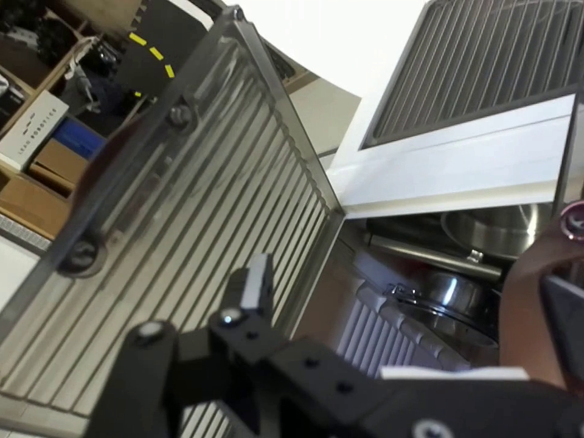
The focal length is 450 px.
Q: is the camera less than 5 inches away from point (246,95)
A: no
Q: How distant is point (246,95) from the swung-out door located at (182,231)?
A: ~3.2 inches
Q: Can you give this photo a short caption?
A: A dark gripper beside an open cabinet with a ribbed, see-through door and shiny metal pots inside.
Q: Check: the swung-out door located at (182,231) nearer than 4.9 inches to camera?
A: no
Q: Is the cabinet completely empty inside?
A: No, there is shiny metal cookware inside it.
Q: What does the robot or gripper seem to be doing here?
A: It seems to be opening, closing or reaching into a cabinet that holds metal cookware.
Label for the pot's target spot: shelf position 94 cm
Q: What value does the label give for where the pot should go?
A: 94 cm
